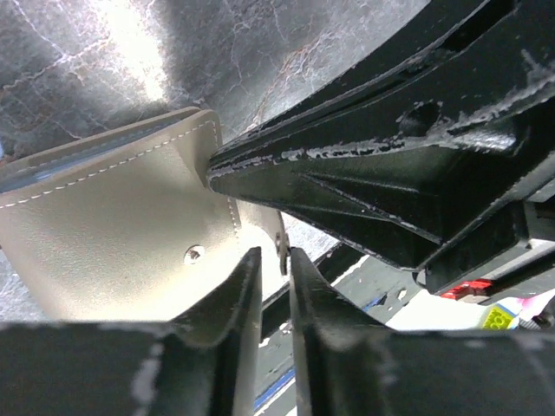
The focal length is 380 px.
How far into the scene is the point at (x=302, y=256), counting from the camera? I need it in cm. 13.1 cm
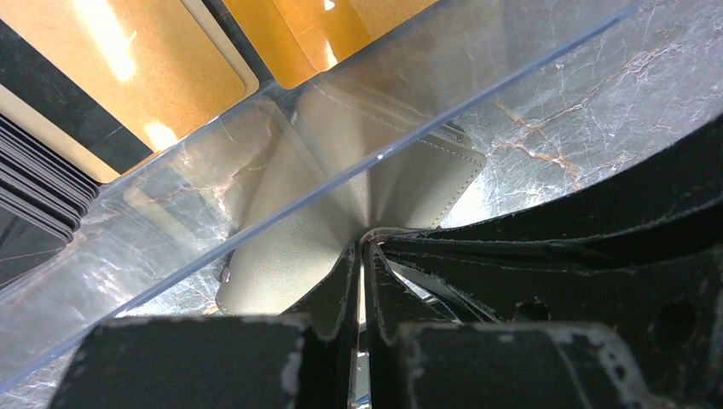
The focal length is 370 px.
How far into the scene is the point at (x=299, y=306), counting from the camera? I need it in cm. 8.7 cm
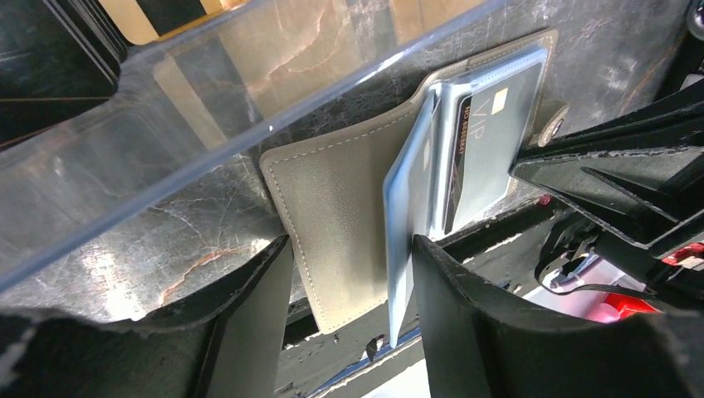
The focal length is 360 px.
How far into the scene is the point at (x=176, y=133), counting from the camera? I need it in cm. 10.7 cm
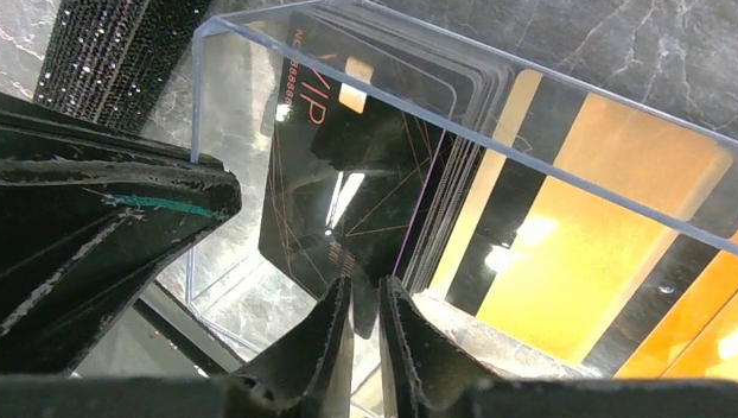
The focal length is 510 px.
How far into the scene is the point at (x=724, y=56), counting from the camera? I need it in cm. 12.5 cm
